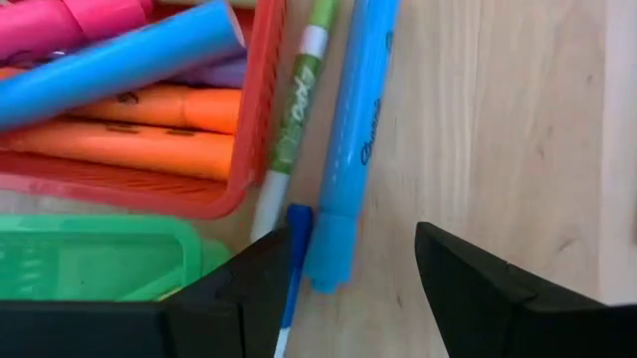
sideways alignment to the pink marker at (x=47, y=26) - Left: 10.9 cm.
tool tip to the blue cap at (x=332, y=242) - 0.8 cm.
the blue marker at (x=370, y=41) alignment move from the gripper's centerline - Right: 0.7 cm, up: 6.2 cm.
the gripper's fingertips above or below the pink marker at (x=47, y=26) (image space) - Below.
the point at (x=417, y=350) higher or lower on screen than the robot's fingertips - Lower.
